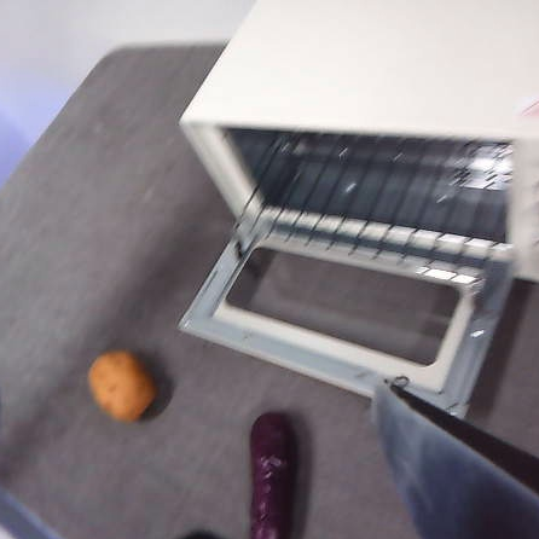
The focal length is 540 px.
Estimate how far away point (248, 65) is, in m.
0.531
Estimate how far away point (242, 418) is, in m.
0.561
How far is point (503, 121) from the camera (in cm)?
37.1
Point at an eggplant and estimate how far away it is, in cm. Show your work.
Pixel: (273, 441)
Opposite edges: (253, 496), (293, 496)
Size in the image = 293 - 253 = 40 px
Real size: about 3.6 cm
Depth = focal length * real size / size in the image = 540 * 3.6 / 40 = 48.6 cm
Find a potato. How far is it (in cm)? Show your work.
Pixel: (123, 389)
Opposite edges: (95, 359), (145, 409)
Size in the image = sqrt((145 - 95)^2 + (409 - 359)^2) = 71 px
Real size: about 7.9 cm
Depth = focal length * real size / size in the image = 540 * 7.9 / 71 = 60.1 cm
